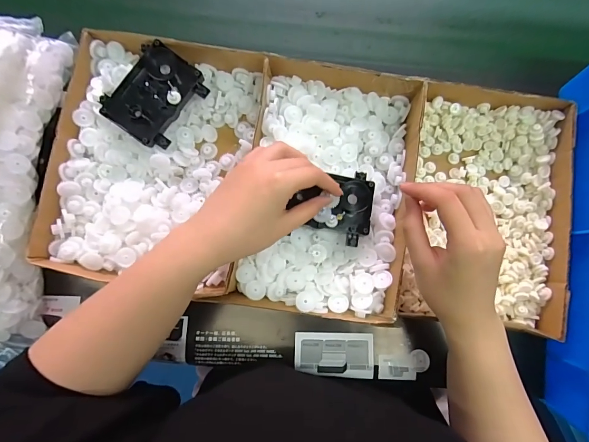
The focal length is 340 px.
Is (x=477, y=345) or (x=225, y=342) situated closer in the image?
(x=477, y=345)

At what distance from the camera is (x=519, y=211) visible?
1.180 ft

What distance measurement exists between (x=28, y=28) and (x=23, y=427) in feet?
1.221

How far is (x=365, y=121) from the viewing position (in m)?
0.381

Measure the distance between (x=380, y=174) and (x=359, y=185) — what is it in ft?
0.141

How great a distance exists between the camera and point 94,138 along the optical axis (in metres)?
0.384

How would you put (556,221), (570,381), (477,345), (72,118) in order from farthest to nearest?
1. (72,118)
2. (556,221)
3. (570,381)
4. (477,345)

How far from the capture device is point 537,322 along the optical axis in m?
0.351

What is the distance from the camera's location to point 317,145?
0.379 metres

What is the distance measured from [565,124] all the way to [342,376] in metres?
0.367

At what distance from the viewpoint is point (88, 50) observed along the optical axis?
0.382 m

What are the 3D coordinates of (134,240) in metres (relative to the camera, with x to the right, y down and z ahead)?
(-0.169, 0.020, 0.373)

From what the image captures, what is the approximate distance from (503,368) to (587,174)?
0.207m

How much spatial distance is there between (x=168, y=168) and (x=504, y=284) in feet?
1.301

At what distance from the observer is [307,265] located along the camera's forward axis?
0.363m

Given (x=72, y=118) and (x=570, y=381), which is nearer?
(x=570, y=381)

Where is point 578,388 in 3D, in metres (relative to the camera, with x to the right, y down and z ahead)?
(0.268, 0.157, 0.296)

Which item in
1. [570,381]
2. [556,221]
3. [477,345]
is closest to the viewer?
[477,345]

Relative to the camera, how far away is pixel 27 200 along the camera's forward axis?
365 mm

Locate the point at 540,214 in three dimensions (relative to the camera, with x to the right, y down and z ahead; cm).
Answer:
(27.6, -0.7, 35.7)

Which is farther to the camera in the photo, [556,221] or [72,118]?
[72,118]

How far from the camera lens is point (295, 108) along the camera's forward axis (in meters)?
0.378

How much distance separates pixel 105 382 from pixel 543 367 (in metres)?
0.441
